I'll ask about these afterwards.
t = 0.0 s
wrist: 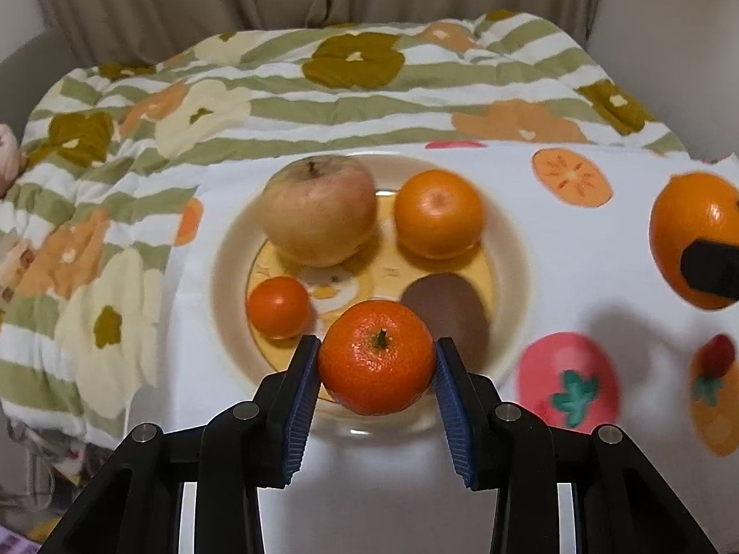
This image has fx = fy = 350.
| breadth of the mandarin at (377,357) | 0.04 m |
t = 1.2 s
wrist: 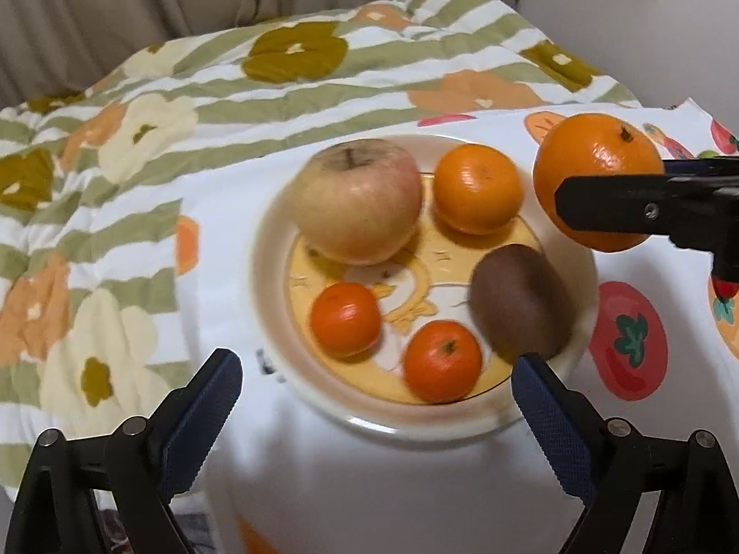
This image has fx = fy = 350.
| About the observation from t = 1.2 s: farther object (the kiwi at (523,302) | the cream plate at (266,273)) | the cream plate |
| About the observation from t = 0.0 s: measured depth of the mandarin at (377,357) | 0.10 m |
